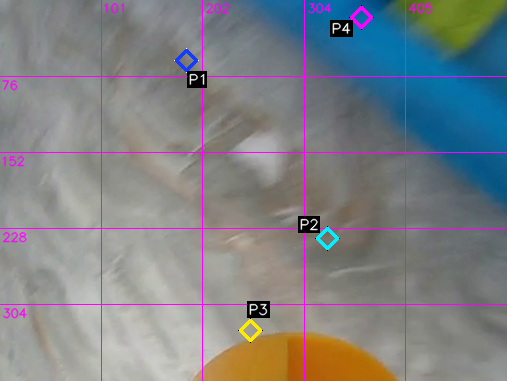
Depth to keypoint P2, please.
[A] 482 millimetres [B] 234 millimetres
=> B
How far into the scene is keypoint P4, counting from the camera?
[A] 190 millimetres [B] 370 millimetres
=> A
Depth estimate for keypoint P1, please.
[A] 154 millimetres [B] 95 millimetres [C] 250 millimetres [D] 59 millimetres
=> C
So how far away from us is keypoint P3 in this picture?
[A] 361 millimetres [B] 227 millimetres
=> B
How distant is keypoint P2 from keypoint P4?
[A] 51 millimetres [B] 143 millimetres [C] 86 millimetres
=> C
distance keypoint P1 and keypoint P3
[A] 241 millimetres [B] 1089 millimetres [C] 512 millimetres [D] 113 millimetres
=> D
